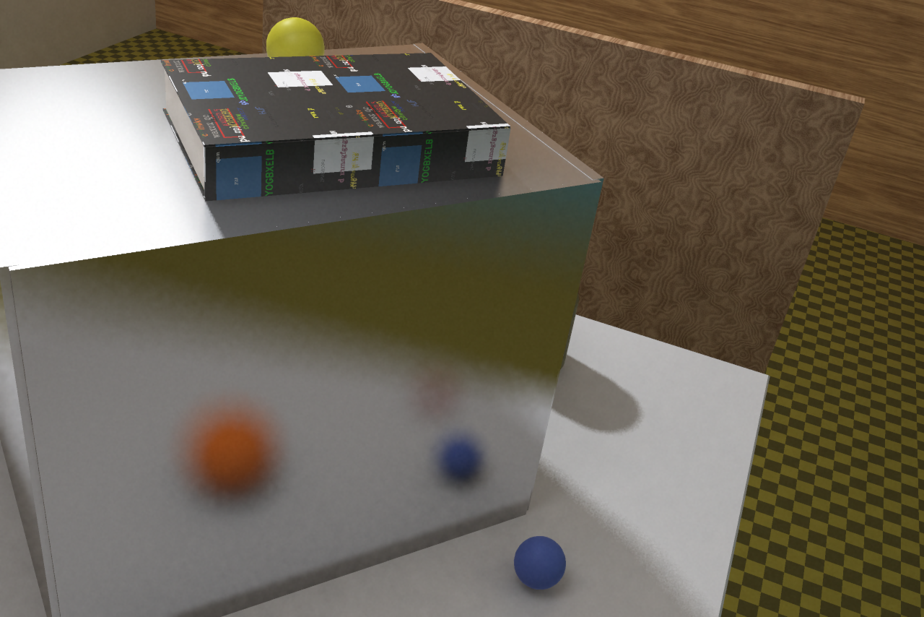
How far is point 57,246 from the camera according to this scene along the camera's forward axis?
1.650 feet

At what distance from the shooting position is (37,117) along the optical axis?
24.59 inches

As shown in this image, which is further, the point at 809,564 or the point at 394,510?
the point at 809,564

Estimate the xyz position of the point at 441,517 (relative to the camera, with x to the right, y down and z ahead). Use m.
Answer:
(-0.016, 0.163, 0.764)

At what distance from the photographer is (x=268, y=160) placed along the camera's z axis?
1.850 feet

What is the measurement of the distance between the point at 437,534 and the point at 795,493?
5.608ft

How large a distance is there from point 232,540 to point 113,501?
0.319 feet

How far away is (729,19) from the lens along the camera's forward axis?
334.0cm

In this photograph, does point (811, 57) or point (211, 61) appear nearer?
point (211, 61)

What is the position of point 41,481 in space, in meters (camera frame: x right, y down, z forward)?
(-0.239, 0.098, 0.557)

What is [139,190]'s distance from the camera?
1.847ft

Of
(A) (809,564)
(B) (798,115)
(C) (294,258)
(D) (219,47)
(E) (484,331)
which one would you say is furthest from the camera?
(D) (219,47)

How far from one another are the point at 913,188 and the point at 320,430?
10.545 ft

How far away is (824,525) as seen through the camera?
219.1 centimetres

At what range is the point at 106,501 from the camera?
58.8 centimetres

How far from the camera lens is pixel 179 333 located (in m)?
0.549

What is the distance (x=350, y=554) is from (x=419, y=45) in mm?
421
